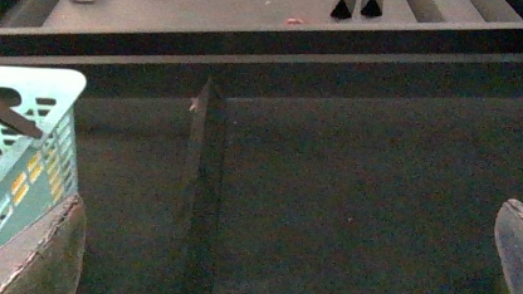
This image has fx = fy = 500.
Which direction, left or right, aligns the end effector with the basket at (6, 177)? It's left for the basket at (6, 177).
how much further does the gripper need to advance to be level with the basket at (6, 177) Roughly 27.0 centimeters.
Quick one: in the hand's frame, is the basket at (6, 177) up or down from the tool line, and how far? Move 20.7 centimeters down.
